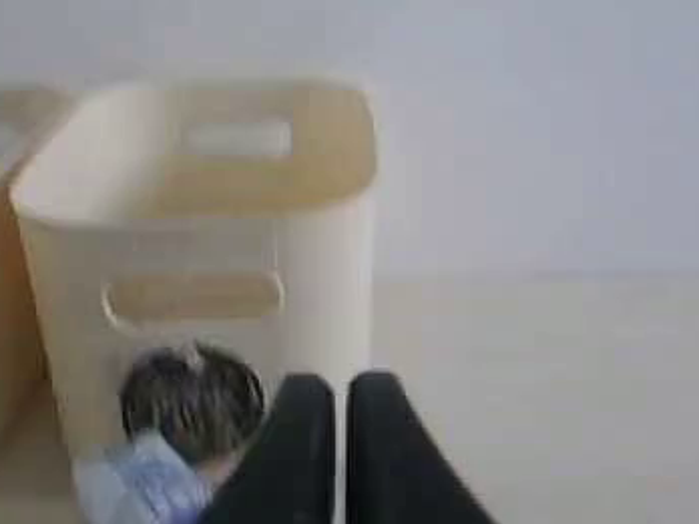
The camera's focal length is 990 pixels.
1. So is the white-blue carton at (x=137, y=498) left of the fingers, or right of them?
Left
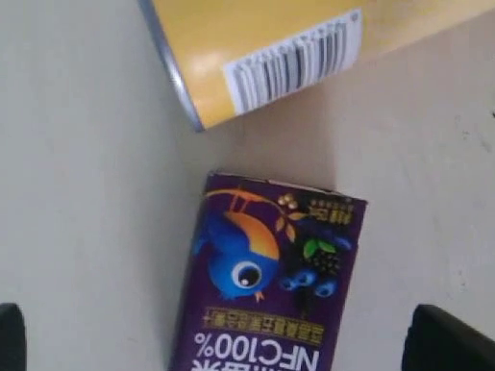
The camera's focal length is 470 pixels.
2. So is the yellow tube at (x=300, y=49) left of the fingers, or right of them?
Right
